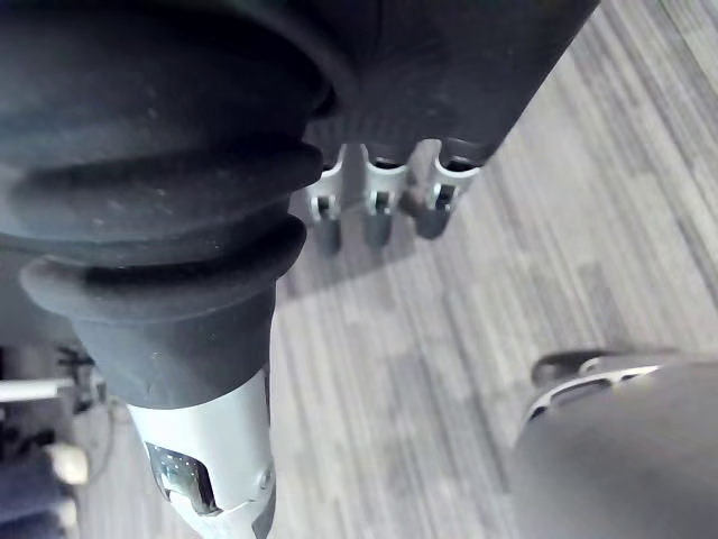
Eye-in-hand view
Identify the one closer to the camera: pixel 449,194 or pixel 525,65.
pixel 525,65
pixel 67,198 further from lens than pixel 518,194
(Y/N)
N
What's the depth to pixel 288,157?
approx. 2.2 inches
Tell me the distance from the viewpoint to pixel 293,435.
approx. 30.8 inches
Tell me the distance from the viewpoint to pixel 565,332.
approx. 22.0 inches
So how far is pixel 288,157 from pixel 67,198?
approx. 1.2 inches
